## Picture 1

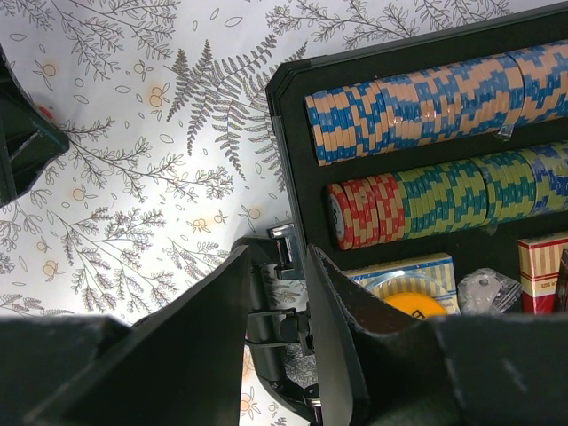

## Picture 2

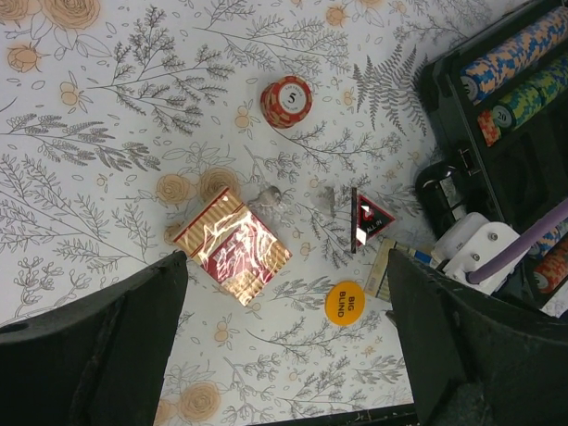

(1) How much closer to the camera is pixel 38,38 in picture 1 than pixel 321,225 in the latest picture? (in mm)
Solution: 136 millimetres
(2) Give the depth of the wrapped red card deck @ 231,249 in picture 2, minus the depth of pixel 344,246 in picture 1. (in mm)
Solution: 120 millimetres
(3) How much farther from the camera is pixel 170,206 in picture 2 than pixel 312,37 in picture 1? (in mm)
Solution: 86 millimetres
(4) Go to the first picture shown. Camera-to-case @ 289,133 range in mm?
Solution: about 195 millimetres
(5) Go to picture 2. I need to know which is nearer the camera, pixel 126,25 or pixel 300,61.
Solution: pixel 126,25
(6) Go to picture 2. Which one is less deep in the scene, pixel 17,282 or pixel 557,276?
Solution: pixel 17,282
